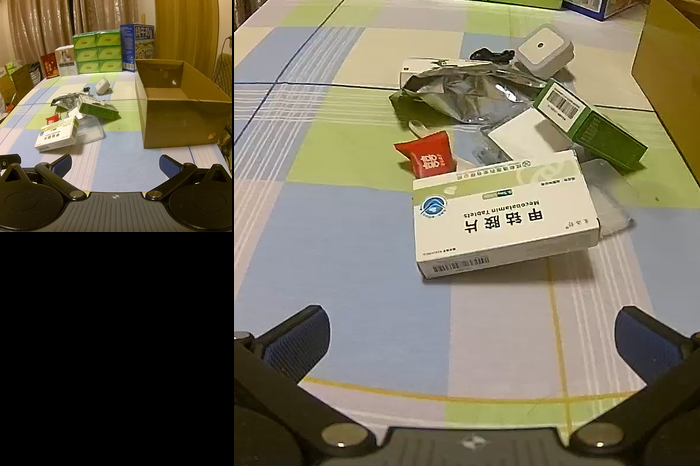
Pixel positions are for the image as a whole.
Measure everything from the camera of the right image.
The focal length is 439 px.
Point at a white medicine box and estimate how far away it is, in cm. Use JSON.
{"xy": [502, 220], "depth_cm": 28.5}
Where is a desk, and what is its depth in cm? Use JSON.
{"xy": [259, 206], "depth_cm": 32.7}
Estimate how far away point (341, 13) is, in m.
0.627
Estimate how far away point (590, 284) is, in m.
0.304
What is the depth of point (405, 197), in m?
0.353
